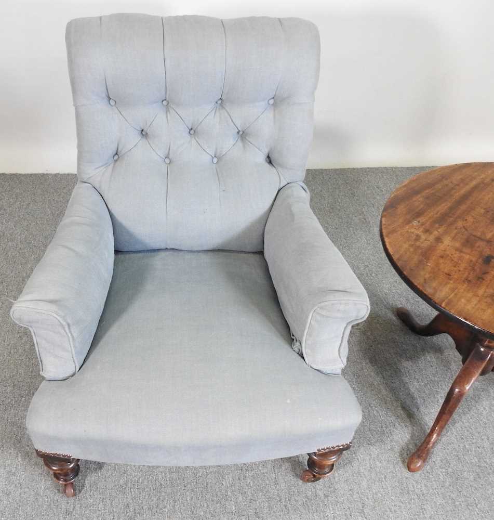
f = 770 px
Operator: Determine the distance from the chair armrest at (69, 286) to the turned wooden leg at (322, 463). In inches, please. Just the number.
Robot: 24.5
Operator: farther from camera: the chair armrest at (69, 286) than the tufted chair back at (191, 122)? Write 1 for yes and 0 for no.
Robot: 0
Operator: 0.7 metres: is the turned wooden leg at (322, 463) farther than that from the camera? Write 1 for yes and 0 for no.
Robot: 1
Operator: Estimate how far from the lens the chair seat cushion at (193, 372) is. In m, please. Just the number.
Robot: 1.471
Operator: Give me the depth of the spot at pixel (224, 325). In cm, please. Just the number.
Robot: 155.7
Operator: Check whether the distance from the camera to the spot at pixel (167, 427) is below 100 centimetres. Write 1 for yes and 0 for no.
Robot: 0
